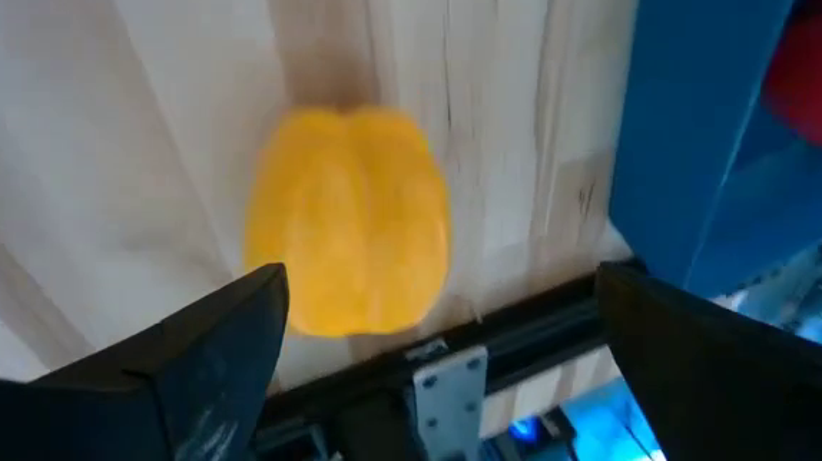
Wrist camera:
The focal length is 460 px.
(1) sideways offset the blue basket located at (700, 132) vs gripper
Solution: Approximately 11.6 centimeters right.
